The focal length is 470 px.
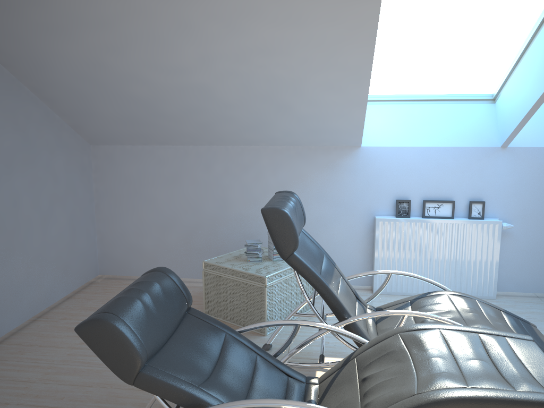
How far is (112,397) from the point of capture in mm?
3021

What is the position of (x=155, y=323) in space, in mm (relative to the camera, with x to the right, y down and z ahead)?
(-539, 553, 2176)

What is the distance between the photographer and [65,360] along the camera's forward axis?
3484 millimetres

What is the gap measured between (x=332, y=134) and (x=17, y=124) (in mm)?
2764

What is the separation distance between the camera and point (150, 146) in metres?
5.03

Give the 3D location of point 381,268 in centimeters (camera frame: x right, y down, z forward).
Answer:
(111, 65, 478)

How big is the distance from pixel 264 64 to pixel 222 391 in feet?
7.75

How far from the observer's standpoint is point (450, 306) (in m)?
3.16

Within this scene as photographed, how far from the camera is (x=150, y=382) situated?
1918 mm

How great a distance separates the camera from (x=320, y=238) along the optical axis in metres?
4.94

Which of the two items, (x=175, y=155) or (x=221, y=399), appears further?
(x=175, y=155)

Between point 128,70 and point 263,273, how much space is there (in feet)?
6.37

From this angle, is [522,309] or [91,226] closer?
[522,309]

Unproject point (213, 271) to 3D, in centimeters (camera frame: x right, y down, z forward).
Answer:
(-51, 60, 416)

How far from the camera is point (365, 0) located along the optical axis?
112 inches

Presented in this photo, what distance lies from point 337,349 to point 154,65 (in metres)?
2.60

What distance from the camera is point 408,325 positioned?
243 centimetres

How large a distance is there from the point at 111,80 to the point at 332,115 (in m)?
1.89

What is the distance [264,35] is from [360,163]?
1.97 m

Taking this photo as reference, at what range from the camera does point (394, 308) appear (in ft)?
10.9

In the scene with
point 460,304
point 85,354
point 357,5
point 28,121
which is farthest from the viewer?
point 28,121

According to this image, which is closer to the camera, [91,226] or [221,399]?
[221,399]

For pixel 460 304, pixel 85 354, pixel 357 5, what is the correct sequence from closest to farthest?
pixel 357 5, pixel 460 304, pixel 85 354
